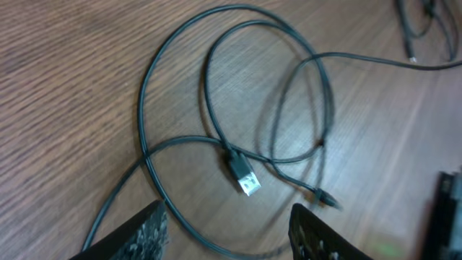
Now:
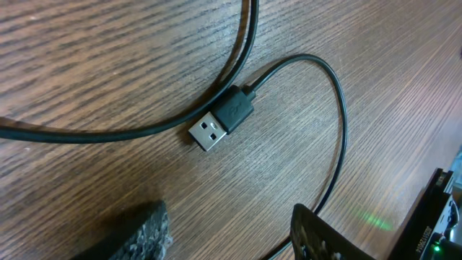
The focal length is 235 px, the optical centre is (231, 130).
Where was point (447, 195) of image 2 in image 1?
[455, 201]
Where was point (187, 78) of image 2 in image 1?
[47, 203]
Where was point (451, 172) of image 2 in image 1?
[456, 174]
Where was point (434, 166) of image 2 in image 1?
[433, 171]
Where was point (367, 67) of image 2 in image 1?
[271, 117]
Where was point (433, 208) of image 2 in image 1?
[445, 221]
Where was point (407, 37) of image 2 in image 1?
[317, 73]
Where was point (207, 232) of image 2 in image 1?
out of view
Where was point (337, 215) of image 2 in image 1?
out of view
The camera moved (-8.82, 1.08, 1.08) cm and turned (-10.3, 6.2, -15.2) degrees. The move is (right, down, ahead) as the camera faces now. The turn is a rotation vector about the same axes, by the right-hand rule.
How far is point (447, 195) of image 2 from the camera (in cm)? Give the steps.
Same point in image 1: (455, 201)
Lens distortion: small
Without the rotation = (455, 201) rotated by (10.3, -6.2, 15.2) degrees = (384, 198)
Parallax in x = 384 - 447 = -63 px
Pixels from centre = 384 - 231 = 153 px
Depth = (focal length * move right - pixels from centre * move ahead) / parallax = (235 * (-8.82) - 153 * 1.08) / (-63) = (-2072.7 - 165.24) / (-63) = -2237.94 / (-63) = 35.5 cm
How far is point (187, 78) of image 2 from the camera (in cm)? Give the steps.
Same point in image 1: (47, 203)
Lens distortion: small
Without the rotation = (47, 203) rotated by (10.3, -6.2, 15.2) degrees = (-2, 107)
Parallax in x = -2 - 187 = -189 px
Pixels from centre = -2 - 231 = -233 px
Depth = (focal length * move right - pixels from centre * move ahead) / parallax = (235 * (-8.82) - (-233) * 1.08) / (-189) = (-2072.7 - (-251.64)) / (-189) = -1821.06 / (-189) = 9.6 cm
